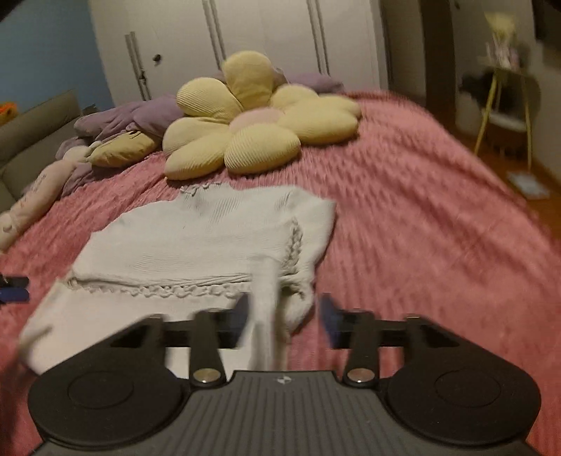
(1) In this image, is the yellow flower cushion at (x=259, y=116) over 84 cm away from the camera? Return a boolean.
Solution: false
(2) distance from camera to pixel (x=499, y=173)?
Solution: 122.2 cm
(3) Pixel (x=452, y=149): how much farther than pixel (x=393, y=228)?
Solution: 11.7 cm
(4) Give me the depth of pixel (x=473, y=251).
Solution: 23.2 cm
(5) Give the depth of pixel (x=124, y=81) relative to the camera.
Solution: 178.5 cm
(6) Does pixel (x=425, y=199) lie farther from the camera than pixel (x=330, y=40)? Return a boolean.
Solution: false
